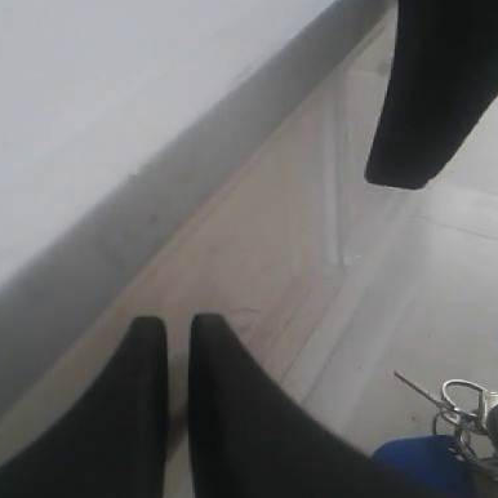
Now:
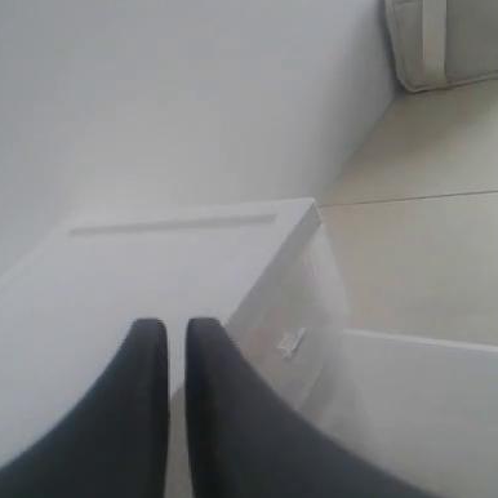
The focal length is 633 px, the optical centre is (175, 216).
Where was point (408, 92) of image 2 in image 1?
out of view
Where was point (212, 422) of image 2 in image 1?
on the gripper
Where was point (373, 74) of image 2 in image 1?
out of view
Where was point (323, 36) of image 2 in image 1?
out of view
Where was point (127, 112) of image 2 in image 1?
out of view
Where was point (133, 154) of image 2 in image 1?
out of view
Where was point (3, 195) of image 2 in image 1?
out of view
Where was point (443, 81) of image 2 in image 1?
out of view
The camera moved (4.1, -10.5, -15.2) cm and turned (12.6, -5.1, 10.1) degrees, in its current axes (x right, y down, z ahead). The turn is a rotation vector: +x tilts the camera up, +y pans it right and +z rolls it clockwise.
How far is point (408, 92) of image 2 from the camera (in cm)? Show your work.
Same point in image 1: out of view, so can't triangulate
Estimated depth ≈ 124.9 cm
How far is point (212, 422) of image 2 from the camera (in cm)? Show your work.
Same point in image 1: it moves with the camera, so can't triangulate
Estimated depth ≈ 7.8 cm
